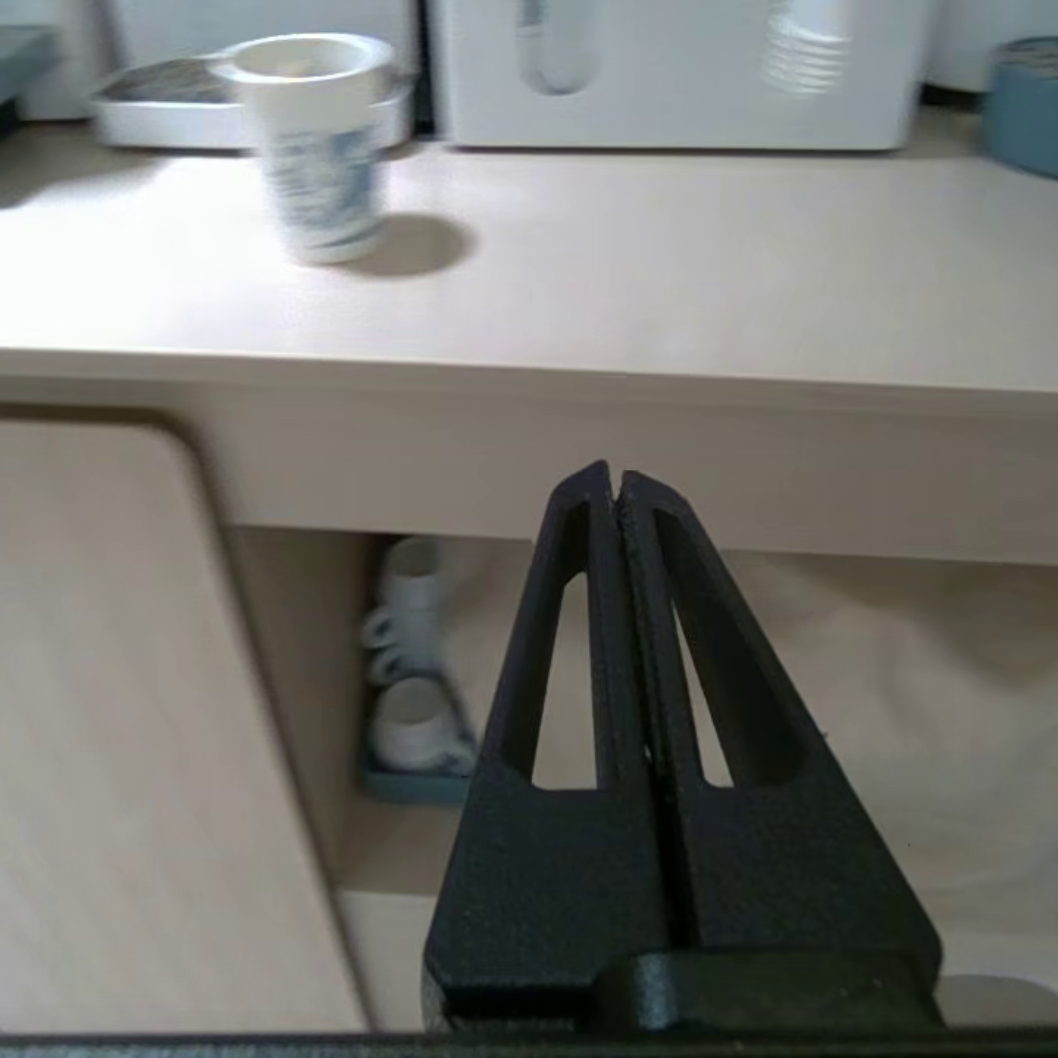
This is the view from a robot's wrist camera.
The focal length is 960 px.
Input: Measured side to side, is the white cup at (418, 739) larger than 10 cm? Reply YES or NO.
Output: NO.
